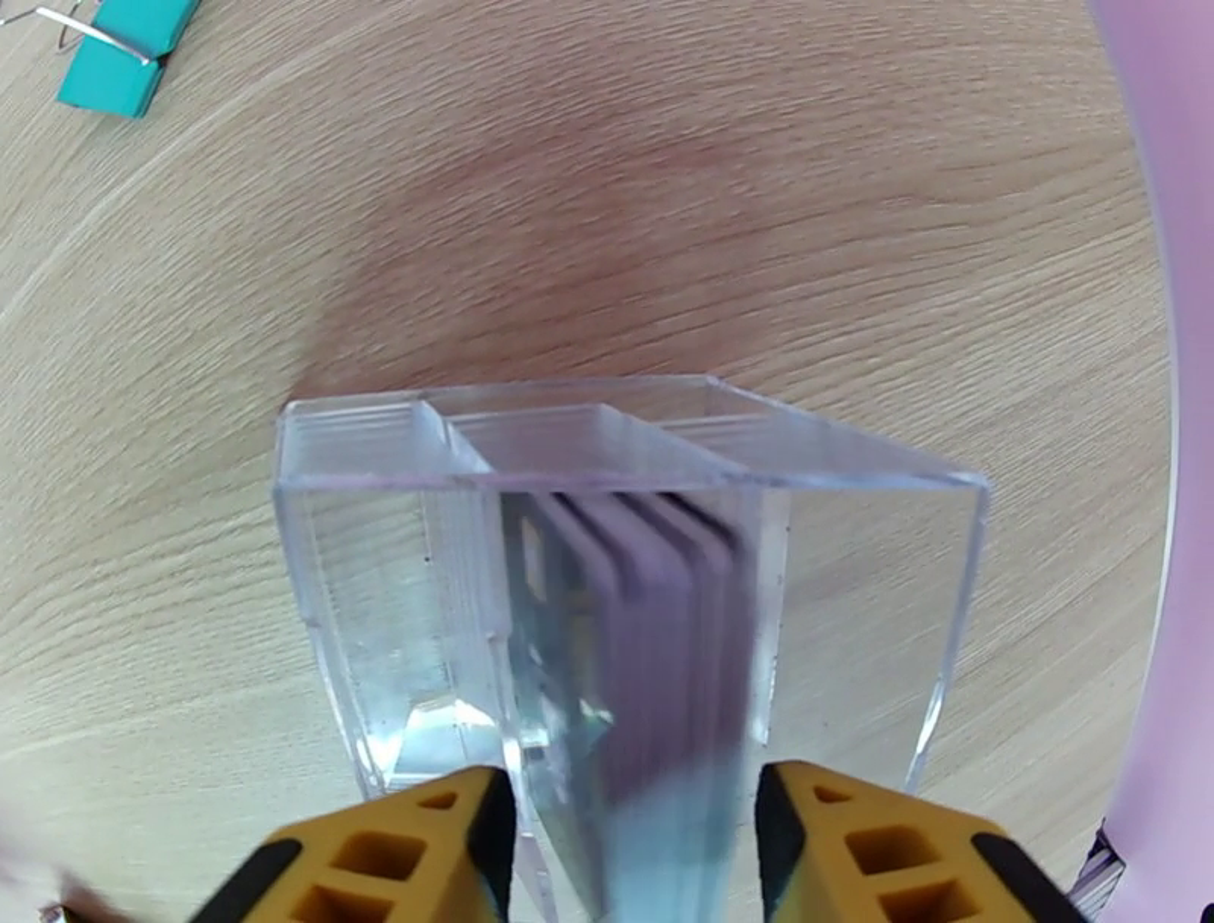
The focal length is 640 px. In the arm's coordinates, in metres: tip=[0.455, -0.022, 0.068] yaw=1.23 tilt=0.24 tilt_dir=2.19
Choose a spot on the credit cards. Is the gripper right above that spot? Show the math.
Credit cards: at (653, 638)
Spot straight below the gripper: (642, 794)
Error right in the picture ~ 0.001 m
Error up in the picture ~ 0.033 m
Picture right, in the arm's axes = (cos(yaw), sin(yaw)) = (cos(1.23), sin(1.23)) = (0.334, 0.942)
Picture up, in the arm's axes = (-sin(yaw), cos(yaw)) = (-0.942, 0.334)
Move = error right * picture right + error up * picture up = 0.001 * (0.334, 0.942) + 0.033 * (-0.942, 0.334) = (-0.031, 0.012) m
Target = tip + move = (0.455, -0.022) + (-0.031, 0.012) = (0.424, -0.010) m
Length of the move = sqrt((-0.031)**2 + 0.012**2) = 0.033 m
Lined up (within 0.02 m)? 0.033 >= 0.02, so no
